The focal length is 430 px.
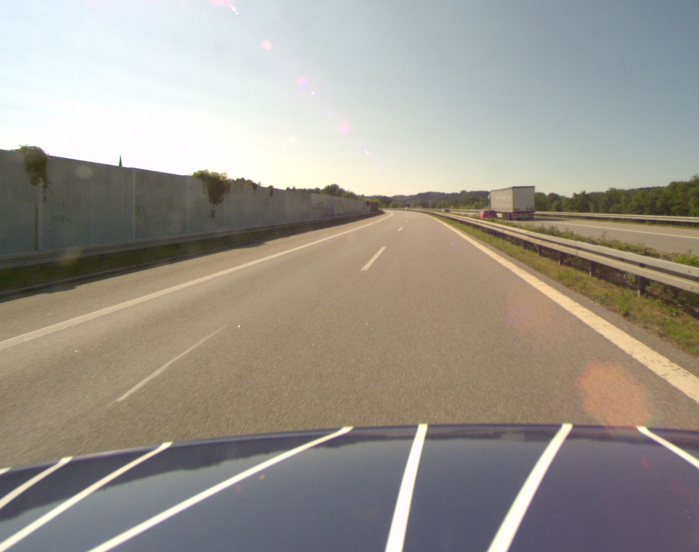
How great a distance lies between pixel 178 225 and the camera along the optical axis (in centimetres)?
2072

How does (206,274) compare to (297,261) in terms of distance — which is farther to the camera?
(297,261)

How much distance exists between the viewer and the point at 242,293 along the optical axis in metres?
9.57

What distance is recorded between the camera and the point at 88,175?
49.9ft

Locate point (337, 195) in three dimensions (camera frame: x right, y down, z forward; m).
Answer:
(-1.15, -10.75, 56.96)

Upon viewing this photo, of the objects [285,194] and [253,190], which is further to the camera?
[285,194]

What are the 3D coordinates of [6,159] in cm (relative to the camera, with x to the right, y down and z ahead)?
(-866, -315, 1249)

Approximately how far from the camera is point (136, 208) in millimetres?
17652

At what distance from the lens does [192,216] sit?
21.9m

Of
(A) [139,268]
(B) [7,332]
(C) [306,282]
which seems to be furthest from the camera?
(A) [139,268]

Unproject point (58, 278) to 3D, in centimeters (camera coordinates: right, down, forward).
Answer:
(-677, -7, 1178)

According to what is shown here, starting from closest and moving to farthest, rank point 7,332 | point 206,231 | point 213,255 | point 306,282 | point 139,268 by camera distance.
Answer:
point 7,332 < point 306,282 < point 139,268 < point 213,255 < point 206,231

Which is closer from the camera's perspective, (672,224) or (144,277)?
(144,277)

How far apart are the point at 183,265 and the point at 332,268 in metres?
5.56

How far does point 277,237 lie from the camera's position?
2629 cm

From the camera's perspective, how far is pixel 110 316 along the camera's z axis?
8.36 meters

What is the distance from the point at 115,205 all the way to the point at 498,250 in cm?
1370

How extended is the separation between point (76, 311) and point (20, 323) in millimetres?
816

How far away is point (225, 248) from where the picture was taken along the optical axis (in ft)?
64.4

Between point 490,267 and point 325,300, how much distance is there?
5.04 metres

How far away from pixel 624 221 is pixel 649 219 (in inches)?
153

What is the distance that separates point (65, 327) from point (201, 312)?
1845mm

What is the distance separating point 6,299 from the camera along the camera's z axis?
32.4ft
